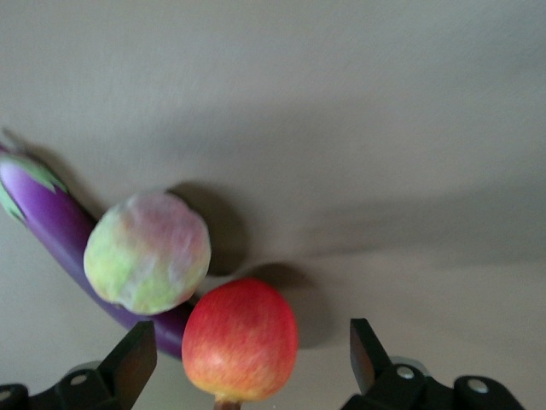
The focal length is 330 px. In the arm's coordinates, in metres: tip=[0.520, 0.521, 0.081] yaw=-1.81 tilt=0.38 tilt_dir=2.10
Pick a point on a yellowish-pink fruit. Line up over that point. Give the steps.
Yellowish-pink fruit: pixel (148, 253)
Spot straight below the gripper: (289, 249)
Gap right in the picture ≈ -0.065 m
Gap up in the picture ≈ 0.025 m
Picture right, in the arm's axes = (cos(yaw), sin(yaw)) = (cos(-1.81), sin(-1.81)) = (-0.237, -0.972)
Picture up, in the arm's axes = (-sin(yaw), cos(yaw)) = (0.972, -0.237)
Move = gap right · picture right + gap up · picture up = -0.065 · (-0.237, -0.972) + 0.025 · (0.972, -0.237) = (0.040, 0.057) m
Goal = tip + move = (0.520, 0.521) + (0.040, 0.057) = (0.560, 0.578) m
Length of the move = √(0.040² + 0.057²) = 0.070 m
Lined up before moving (within 0.02 m)? 0.070 ≥ 0.02, so no
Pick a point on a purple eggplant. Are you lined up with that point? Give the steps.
Purple eggplant: pixel (51, 218)
Spot straight below the gripper: (289, 249)
Gap right in the picture ≈ -0.163 m
Gap up in the picture ≈ 0.025 m
Picture right, in the arm's axes = (cos(yaw), sin(yaw)) = (cos(-1.81), sin(-1.81)) = (-0.237, -0.972)
Picture up, in the arm's axes = (-sin(yaw), cos(yaw)) = (0.972, -0.237)
Move = gap right · picture right + gap up · picture up = -0.163 · (-0.237, -0.972) + 0.025 · (0.972, -0.237) = (0.063, 0.153) m
Goal = tip + move = (0.520, 0.521) + (0.063, 0.153) = (0.583, 0.674) m
Length of the move = √(0.063² + 0.153²) = 0.165 m
Lined up (within 0.02 m)? 0.165 ≥ 0.02, so no
